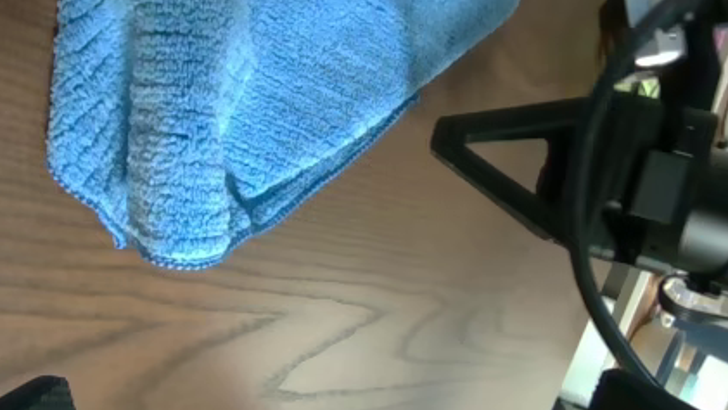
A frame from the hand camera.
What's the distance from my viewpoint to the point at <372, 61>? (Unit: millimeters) 263
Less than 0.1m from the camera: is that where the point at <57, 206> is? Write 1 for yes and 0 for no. 0
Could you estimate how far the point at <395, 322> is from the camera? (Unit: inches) 16.2
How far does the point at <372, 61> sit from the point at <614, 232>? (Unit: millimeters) 129
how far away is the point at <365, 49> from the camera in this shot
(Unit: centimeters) 26.0
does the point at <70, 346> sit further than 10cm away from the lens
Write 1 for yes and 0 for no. 1
